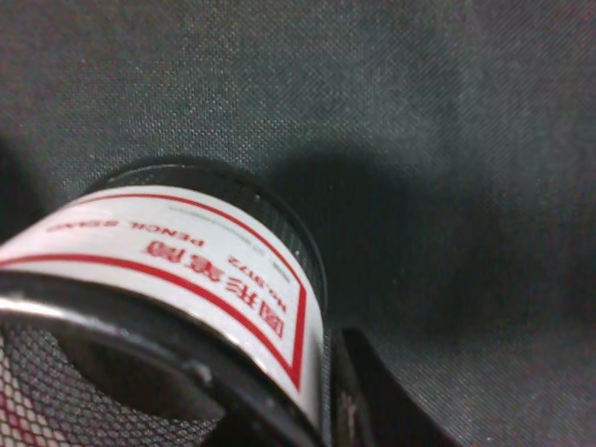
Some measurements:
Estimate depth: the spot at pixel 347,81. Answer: 22.8 cm
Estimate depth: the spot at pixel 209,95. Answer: 22.6 cm
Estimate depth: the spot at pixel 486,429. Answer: 26.7 cm
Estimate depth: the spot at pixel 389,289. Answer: 24.9 cm
